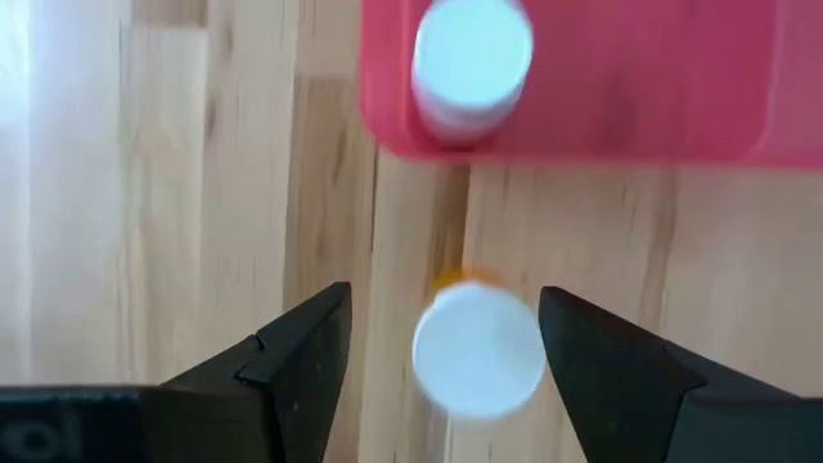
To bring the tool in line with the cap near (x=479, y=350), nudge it right.
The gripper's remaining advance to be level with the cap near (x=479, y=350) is 2.5cm.
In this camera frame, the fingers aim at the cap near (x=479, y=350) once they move down.
